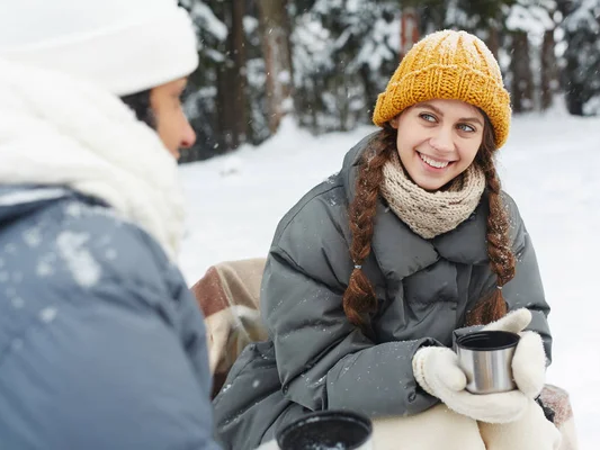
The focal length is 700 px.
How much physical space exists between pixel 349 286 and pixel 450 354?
0.45m

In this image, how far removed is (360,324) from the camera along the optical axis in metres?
2.49

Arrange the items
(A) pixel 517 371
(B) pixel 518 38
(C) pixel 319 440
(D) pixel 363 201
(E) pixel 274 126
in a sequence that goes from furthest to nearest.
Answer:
(B) pixel 518 38
(E) pixel 274 126
(D) pixel 363 201
(A) pixel 517 371
(C) pixel 319 440

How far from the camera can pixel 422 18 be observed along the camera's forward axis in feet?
48.9

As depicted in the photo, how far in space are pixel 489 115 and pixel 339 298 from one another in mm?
884

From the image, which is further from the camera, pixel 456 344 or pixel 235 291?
pixel 235 291

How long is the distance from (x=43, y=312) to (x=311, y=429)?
739mm

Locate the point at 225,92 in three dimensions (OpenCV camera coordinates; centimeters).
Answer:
(-181, -322, 1704)

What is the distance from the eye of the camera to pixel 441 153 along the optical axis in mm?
2537

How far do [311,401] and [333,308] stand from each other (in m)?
0.32

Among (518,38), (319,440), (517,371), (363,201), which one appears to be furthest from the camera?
(518,38)

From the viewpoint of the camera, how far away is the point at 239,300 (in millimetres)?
2859

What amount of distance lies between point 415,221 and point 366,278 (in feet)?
0.92

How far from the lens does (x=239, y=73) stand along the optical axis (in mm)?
16487

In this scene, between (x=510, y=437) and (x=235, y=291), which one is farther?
(x=235, y=291)

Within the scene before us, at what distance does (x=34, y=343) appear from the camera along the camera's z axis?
992 millimetres

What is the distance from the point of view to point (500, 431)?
2.27m

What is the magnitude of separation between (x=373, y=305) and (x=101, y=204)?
1457 mm

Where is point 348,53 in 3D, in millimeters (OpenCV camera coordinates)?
(1058, -3750, 15238)

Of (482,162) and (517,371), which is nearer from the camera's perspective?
(517,371)

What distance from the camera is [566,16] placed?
17.6 metres

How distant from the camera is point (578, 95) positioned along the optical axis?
18.7 metres

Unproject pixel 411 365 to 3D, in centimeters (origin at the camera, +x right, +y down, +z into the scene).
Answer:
(36, 45, 223)
